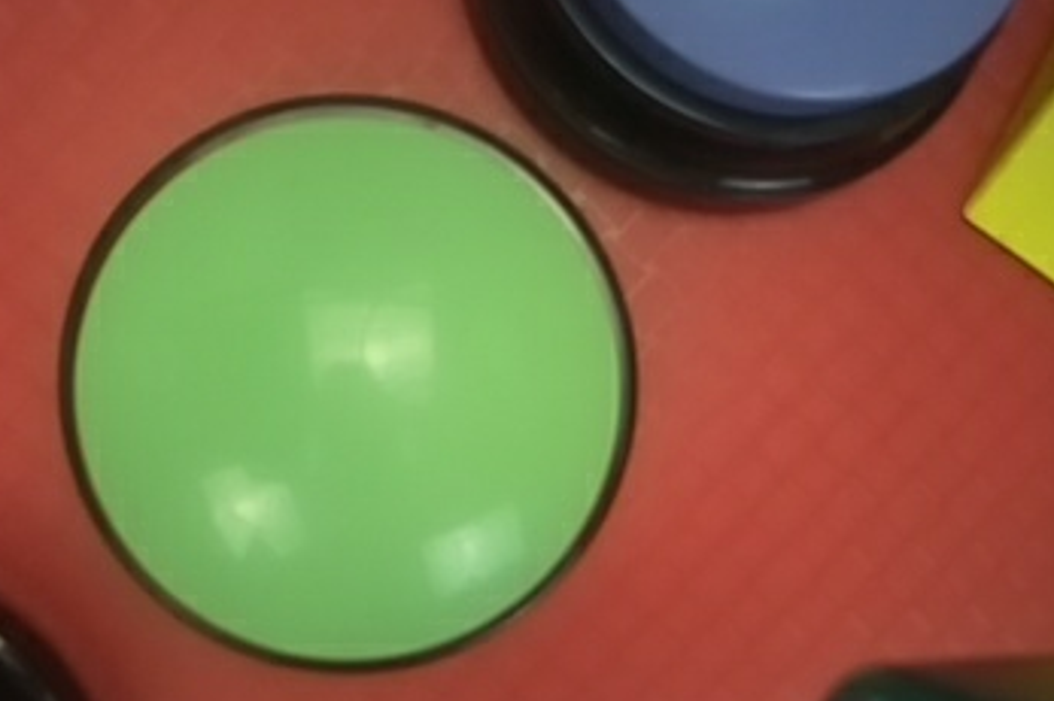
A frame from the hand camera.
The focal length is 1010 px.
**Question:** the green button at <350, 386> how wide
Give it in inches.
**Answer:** Close to 2.9in.

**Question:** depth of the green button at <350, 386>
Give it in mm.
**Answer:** The camera is 127mm from the green button at <350, 386>.

